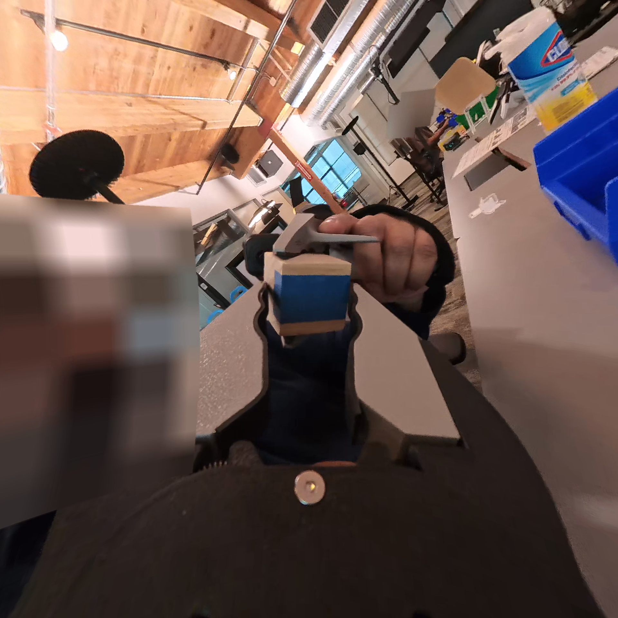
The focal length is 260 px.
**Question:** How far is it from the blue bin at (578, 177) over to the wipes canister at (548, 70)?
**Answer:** Looks like 38 centimetres.

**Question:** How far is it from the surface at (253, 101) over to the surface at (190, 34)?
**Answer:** Looks like 194 centimetres.

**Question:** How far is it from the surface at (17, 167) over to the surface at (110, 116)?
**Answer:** Looks like 102 centimetres.

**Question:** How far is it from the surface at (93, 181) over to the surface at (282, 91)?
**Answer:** Looks like 392 centimetres.

